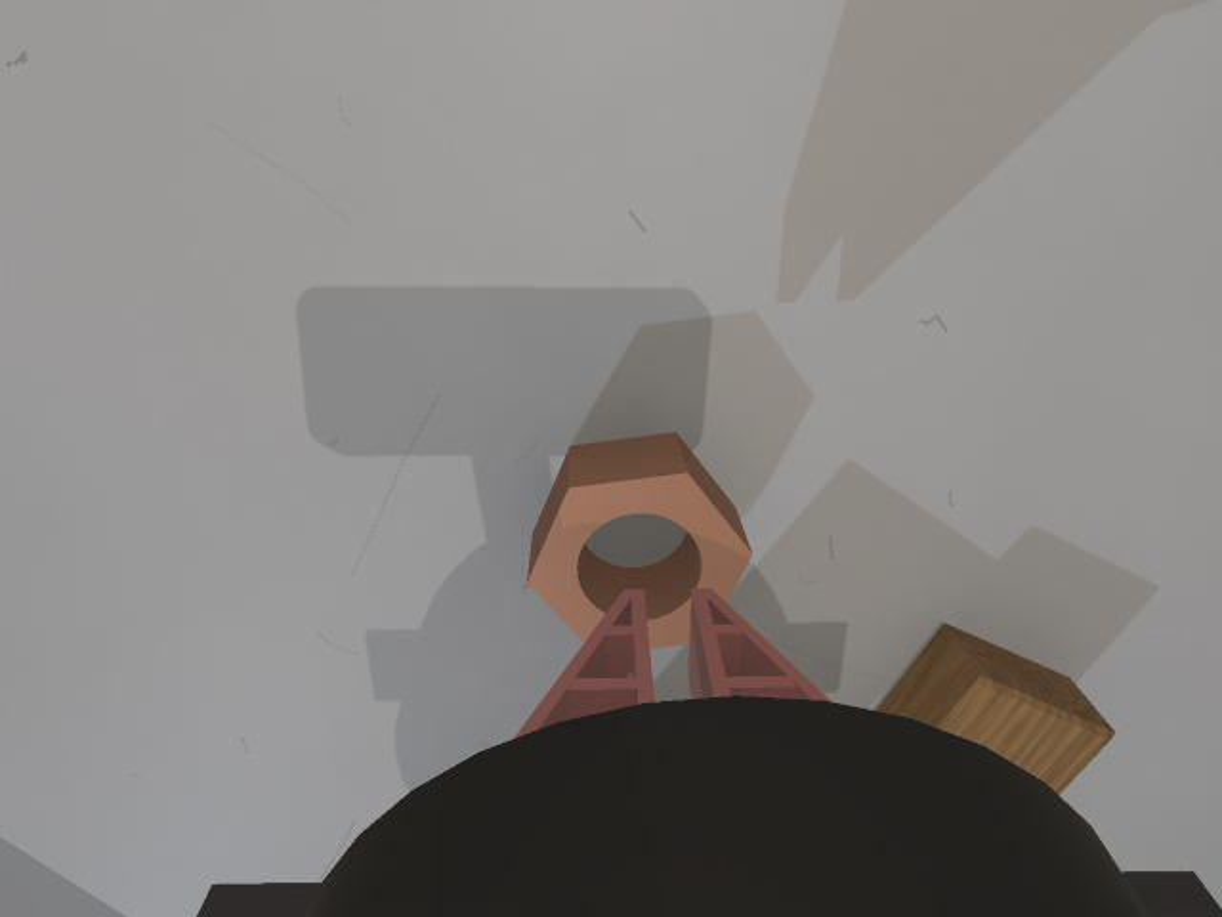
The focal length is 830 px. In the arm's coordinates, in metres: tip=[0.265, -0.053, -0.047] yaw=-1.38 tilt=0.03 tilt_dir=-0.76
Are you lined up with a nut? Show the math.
Nut: pixel (623, 490)
Going straight down, the gripper lands at: (647, 511)
Gap right in the image ~ -0.006 m
Gap up in the image ~ 0.015 m
Image right, in the arm's axes = (cos(yaw), sin(yaw)) = (cos(-1.38), sin(-1.38)) = (0.190, -0.982)
Image up, in the arm's axes = (-sin(yaw), cos(yaw)) = (0.982, 0.190)
Move = gap right * image right + gap up * image up = -0.006 * (0.190, -0.982) + 0.015 * (0.982, 0.190) = (0.014, 0.009) m
Target = tip + move = (0.265, -0.053) + (0.014, 0.009) = (0.279, -0.044) m
Distance to move = sqrt(0.014**2 + 0.009**2) = 0.017 m
Lined up (within 0.02 m)? 0.017 < 0.02, so yes
